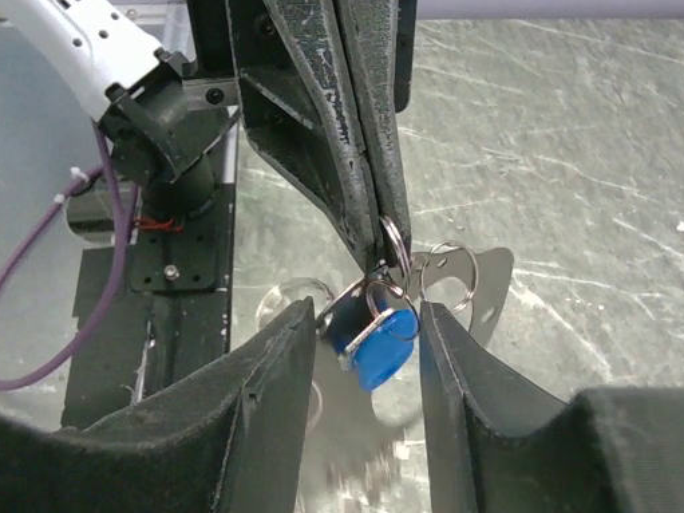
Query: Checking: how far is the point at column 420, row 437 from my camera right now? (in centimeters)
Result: 44.4 centimetres.
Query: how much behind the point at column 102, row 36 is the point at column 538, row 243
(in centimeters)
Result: 11.9 centimetres.
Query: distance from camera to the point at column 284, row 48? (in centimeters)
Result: 17.9 centimetres.
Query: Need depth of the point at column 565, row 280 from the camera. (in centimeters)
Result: 51.3 centimetres.
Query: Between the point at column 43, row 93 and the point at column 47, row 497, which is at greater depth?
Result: The point at column 43, row 93.
